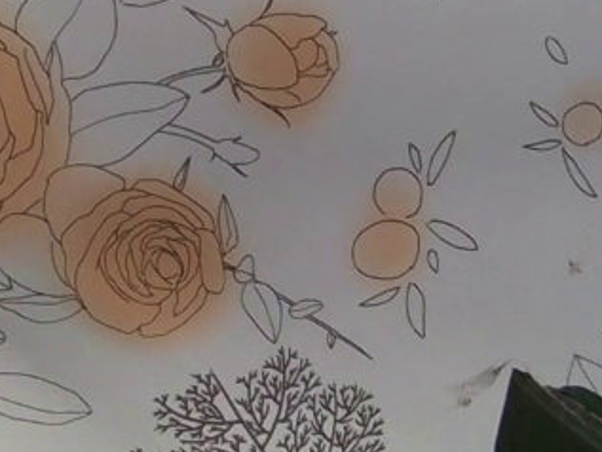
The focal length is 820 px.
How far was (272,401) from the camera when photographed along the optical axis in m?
0.150

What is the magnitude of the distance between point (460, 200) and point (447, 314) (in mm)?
21

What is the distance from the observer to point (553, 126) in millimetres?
156

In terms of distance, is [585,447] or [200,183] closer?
[585,447]

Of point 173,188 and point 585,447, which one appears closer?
point 585,447

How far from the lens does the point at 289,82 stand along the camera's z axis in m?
0.136

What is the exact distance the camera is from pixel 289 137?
0.455 feet

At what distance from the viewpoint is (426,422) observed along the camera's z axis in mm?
162

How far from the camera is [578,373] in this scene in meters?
0.171

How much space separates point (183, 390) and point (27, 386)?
2.7 cm

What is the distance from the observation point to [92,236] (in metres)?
0.131

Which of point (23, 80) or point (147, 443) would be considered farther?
point (147, 443)

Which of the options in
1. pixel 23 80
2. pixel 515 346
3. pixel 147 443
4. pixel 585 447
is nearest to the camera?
pixel 585 447

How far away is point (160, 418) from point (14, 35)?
0.070m

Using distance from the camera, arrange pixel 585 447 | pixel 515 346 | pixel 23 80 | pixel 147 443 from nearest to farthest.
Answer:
pixel 585 447, pixel 23 80, pixel 147 443, pixel 515 346

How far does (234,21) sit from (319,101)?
0.020m

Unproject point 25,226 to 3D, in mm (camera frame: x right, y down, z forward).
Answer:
(-44, 0, 127)

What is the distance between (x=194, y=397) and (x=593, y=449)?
0.072m

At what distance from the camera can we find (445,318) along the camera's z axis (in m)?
0.158

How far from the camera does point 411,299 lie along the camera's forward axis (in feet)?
0.506

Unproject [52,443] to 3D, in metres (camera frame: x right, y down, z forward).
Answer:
(-0.043, 0.037, 0.137)

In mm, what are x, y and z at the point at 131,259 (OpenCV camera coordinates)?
(-28, 6, 134)

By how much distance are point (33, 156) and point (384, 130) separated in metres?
0.060
